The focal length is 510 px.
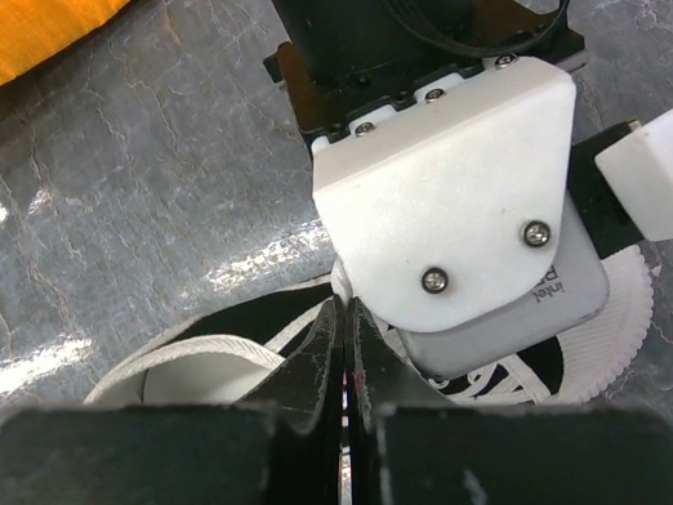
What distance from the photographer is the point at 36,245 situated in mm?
321

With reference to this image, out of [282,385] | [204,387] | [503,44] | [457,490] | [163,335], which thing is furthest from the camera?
[204,387]

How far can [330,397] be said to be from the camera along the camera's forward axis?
8.4 centimetres

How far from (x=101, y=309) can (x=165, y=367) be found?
8.6cm

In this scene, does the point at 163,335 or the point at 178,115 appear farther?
the point at 178,115

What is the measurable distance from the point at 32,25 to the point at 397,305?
1.025 feet

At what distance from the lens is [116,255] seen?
0.31m

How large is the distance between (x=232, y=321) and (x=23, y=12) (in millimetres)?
241

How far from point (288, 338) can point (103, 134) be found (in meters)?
0.21

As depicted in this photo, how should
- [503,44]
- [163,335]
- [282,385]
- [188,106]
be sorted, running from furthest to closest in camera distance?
1. [188,106]
2. [163,335]
3. [503,44]
4. [282,385]

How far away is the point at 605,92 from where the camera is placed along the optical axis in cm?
25.0

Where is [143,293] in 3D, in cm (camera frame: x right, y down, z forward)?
(-11.2, 2.4, 29.8)

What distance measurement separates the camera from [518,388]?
0.666 feet

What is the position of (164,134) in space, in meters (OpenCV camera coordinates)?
(-0.105, -0.072, 0.309)

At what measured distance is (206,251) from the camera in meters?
0.29

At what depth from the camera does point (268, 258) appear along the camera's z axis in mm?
282

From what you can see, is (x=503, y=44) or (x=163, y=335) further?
(x=163, y=335)

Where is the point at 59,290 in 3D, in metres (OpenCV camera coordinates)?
(-0.169, 0.023, 0.312)

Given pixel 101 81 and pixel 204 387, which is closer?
pixel 204 387

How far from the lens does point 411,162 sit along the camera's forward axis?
0.320 ft

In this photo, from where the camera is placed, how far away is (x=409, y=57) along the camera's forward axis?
13.9 centimetres

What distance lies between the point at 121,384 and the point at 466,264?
0.523 ft

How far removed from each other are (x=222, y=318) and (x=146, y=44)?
0.21 metres
